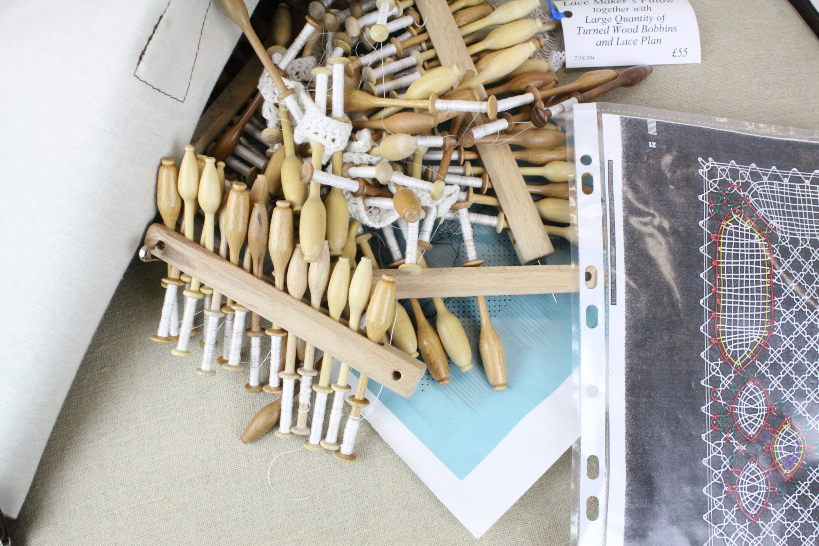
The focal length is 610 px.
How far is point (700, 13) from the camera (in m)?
0.44
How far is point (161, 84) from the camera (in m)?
0.31
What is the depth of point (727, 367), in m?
0.36
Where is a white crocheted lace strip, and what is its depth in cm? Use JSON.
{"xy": [310, 119], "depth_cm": 30.9}
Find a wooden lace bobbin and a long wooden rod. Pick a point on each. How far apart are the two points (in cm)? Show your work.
Wooden lace bobbin: at (210, 213), depth ≈ 32.3 cm
Long wooden rod: at (287, 312), depth ≈ 31.5 cm
Difference across the image ≈ 6.7 cm
Depth difference = 32.3 - 31.5 = 0.8 cm
Total distance = sqrt(difference across the image^2 + depth difference^2) = sqrt(6.7^2 + 0.8^2) = 6.7 cm
